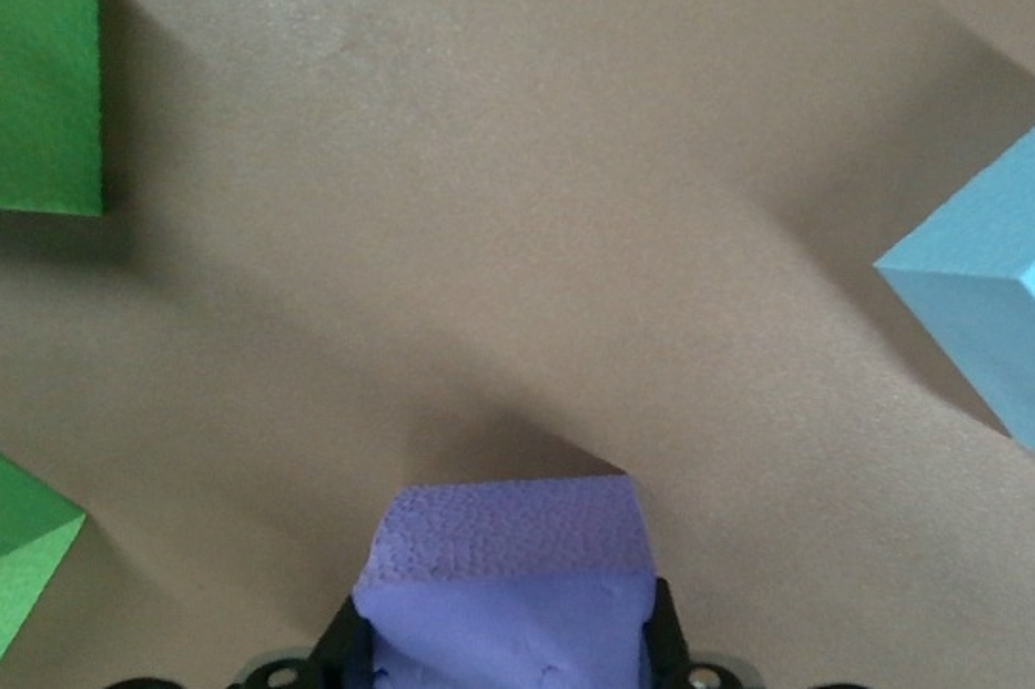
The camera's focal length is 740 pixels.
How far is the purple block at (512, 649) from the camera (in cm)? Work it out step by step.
Real size ~ 4.9 cm
Edges: (374, 657), (641, 643)
Apparent size = sqrt((641 - 374)**2 + (657 - 643)**2) = 267 px
Distance = focal length * real size / apparent size = 740 * 4.9 / 267 = 13.6 cm
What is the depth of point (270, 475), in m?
0.193
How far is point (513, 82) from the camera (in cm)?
17.5
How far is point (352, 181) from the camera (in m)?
0.180
